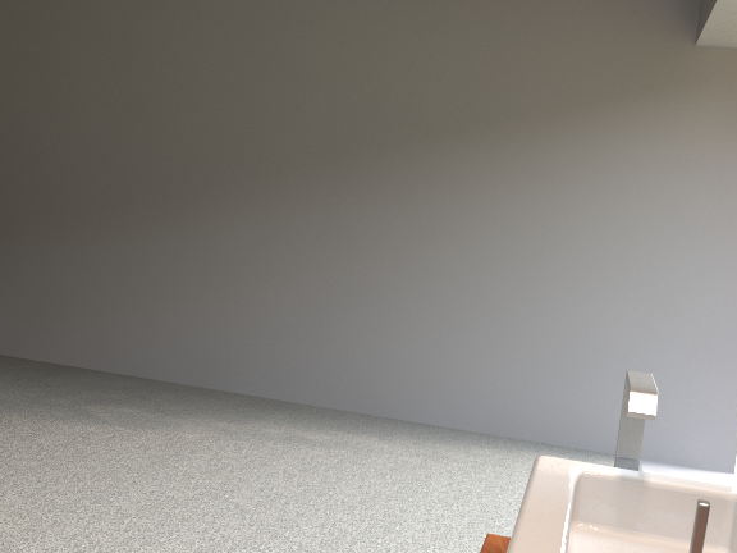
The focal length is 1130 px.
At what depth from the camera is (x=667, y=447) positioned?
6.55m

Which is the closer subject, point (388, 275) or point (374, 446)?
point (374, 446)

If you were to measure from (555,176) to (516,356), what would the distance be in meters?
1.06

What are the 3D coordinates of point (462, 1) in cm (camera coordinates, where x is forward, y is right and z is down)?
(669, 54, -160)

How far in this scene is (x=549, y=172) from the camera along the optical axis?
261 inches

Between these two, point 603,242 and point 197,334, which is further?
point 197,334

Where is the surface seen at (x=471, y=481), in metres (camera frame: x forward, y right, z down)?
(5.43, 0.48, 0.97)

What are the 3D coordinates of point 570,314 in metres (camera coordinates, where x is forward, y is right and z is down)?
(6.63, 1.14, 0.21)

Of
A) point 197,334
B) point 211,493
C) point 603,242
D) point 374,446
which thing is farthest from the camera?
point 197,334

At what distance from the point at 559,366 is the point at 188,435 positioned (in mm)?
2255

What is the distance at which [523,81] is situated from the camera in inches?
261

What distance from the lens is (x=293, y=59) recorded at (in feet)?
22.6

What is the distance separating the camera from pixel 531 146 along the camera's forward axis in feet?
21.8

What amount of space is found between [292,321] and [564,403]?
167cm

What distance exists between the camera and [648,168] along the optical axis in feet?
21.4

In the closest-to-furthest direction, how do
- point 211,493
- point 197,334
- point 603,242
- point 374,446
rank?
point 211,493, point 374,446, point 603,242, point 197,334

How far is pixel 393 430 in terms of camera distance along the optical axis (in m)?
6.46

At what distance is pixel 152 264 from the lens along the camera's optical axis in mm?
7119

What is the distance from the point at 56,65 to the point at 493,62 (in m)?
2.79

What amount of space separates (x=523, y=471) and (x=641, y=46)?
2.48 m

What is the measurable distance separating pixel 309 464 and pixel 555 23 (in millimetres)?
2958

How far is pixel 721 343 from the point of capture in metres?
6.48

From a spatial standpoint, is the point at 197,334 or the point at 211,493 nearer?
the point at 211,493
